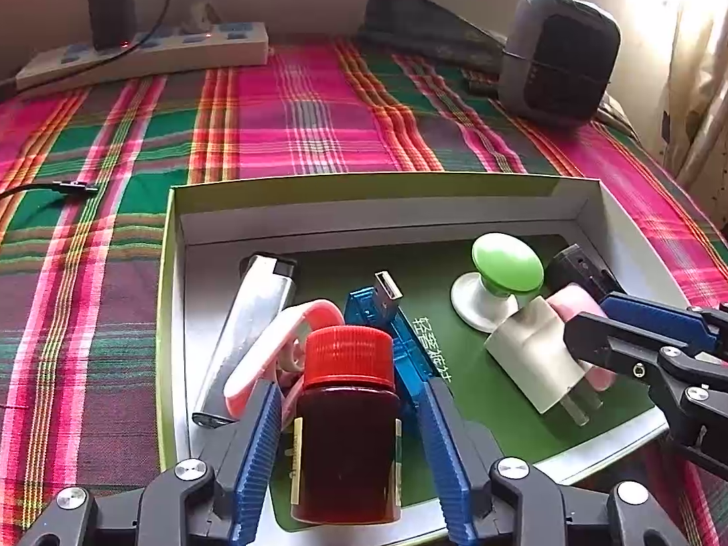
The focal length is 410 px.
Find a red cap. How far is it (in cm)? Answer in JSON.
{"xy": [349, 358], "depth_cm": 11.6}
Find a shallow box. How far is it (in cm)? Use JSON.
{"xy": [382, 205], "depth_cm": 19.5}
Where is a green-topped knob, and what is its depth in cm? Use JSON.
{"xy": [505, 270], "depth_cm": 16.0}
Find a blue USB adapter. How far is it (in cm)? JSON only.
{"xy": [385, 310], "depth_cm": 14.4}
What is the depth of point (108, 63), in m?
0.293
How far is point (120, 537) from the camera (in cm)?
6.1
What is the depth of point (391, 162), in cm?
25.6
